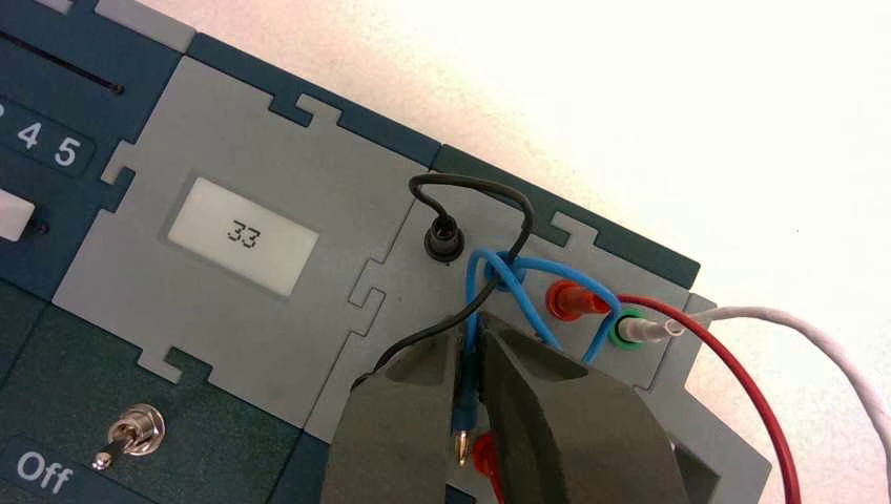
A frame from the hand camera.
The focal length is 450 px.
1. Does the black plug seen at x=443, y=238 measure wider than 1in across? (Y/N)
N
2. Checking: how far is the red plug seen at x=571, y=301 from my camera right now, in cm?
15cm
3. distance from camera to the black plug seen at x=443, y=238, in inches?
6in
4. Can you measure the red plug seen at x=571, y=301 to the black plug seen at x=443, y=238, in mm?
47mm
